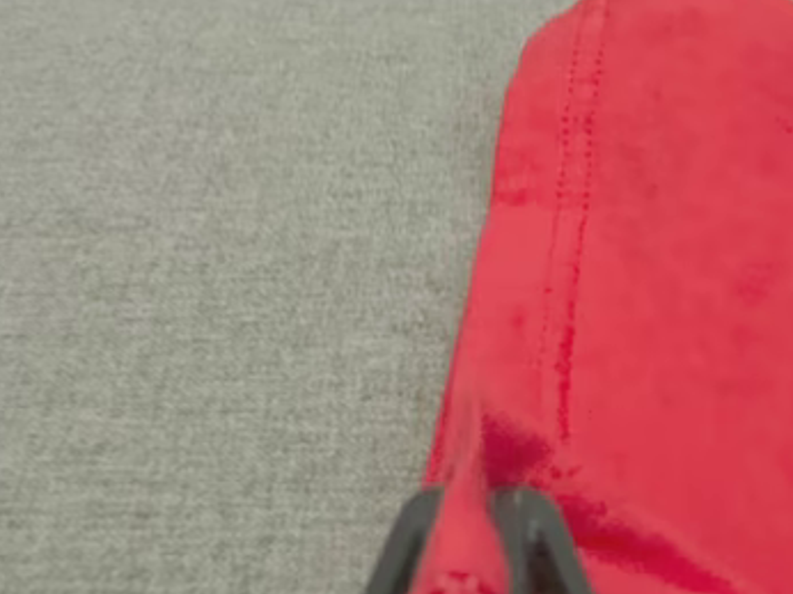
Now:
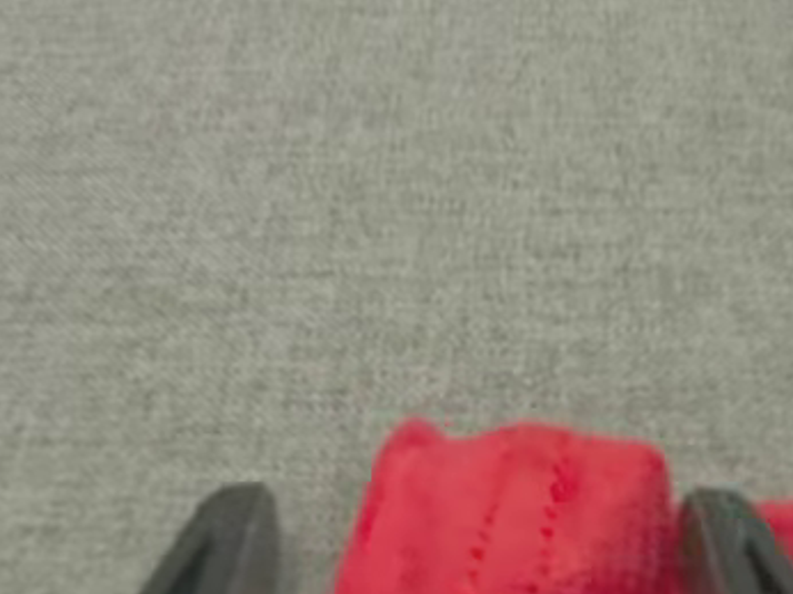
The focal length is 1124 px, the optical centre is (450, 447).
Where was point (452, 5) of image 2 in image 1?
[302, 69]
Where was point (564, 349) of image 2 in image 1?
[354, 252]
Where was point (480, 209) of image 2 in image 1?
[309, 181]
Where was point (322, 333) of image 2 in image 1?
[202, 248]
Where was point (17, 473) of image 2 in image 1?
[5, 325]
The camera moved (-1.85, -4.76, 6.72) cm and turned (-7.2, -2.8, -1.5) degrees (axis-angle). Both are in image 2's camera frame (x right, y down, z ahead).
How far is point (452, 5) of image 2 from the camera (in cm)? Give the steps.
Match in image 1: (302, 69)
Lens distortion: small
With the camera's turn undone = (302, 69) rotated by (7.2, 2.8, 1.5) degrees = (364, -97)
Parallax in y = -97 − 5 = -102 px
Pixels from centre = -97 − 447 = -544 px
Depth = (focal length × move down − pixels from centre × move ahead) / parallax = (1124 × (-4.76) − (-544) × 6.72) / (-102) = (-5350.24 − (-3655.68)) / (-102) = -1694.56 / (-102) = 16.6 cm
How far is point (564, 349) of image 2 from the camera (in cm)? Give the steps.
Match in image 1: (354, 252)
Lens distortion: small
With the camera's turn undone = (354, 252) rotated by (7.2, 2.8, 1.5) degrees = (414, 101)
Parallax in y = 101 − 349 = -248 px
Pixels from centre = 101 − 447 = -346 px
Depth = (focal length × move down − pixels from centre × move ahead) / parallax = (1124 × (-4.76) − (-346) × 6.72) / (-248) = (-5350.24 − (-2325.12)) / (-248) = -3025.12 / (-248) = 12.2 cm
